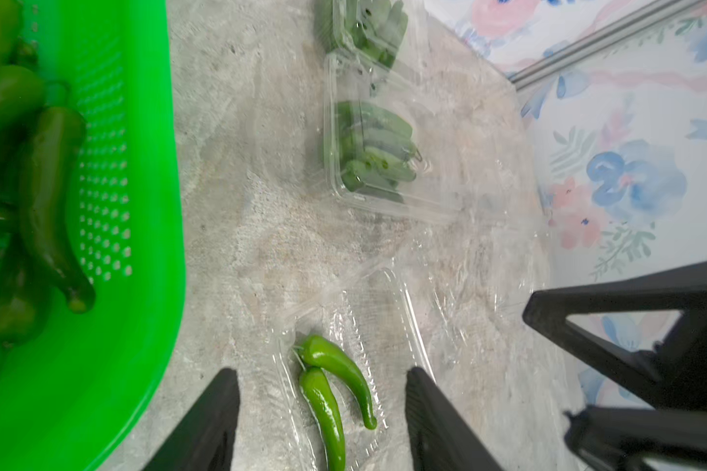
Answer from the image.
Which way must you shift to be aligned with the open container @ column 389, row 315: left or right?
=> right
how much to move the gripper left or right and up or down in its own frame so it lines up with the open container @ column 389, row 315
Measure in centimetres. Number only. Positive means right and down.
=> (6.7, 16.6)
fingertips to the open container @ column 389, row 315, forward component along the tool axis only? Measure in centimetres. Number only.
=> 18.3
